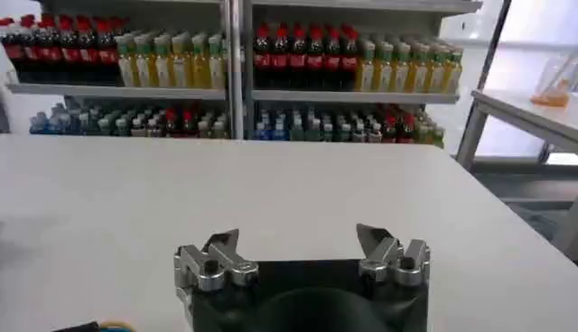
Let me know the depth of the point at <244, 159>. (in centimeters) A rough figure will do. Roughly 52 cm from the viewpoint.
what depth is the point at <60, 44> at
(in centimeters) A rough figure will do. 116 cm.
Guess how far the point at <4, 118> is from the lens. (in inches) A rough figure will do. I'd estimate 74 in.
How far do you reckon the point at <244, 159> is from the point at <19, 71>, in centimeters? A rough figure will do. 130 cm
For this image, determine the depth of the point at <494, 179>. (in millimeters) I'd estimate 2167 mm.
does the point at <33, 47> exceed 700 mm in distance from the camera Yes.
